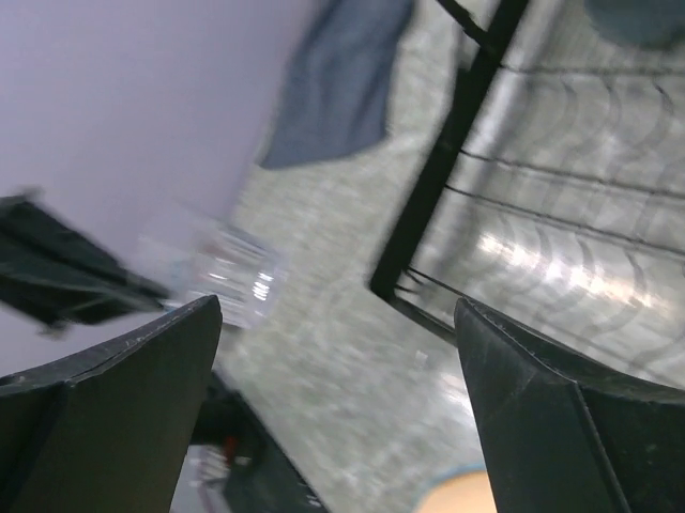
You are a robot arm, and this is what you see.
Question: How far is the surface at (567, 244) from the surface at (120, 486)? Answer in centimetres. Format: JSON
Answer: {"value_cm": 35}

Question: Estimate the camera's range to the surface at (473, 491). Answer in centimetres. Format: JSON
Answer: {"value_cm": 32}

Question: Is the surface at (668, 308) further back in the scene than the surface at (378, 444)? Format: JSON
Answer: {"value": false}

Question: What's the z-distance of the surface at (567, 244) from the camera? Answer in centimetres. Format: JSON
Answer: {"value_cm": 35}

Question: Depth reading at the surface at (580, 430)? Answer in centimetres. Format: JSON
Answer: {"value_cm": 7}

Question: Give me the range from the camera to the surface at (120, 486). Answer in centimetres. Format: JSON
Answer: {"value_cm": 9}

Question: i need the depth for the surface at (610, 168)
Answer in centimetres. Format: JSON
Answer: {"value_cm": 34}

